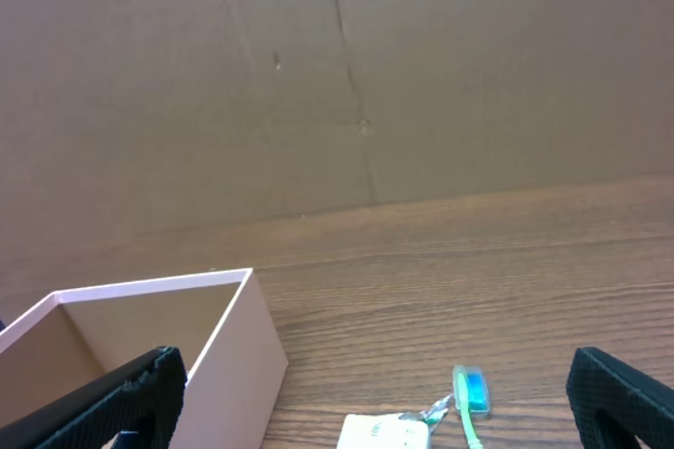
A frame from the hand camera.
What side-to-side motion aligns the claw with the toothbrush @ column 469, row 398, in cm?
6.9 right
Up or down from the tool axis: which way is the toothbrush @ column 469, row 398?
down
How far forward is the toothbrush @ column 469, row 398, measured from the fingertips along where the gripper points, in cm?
13.6
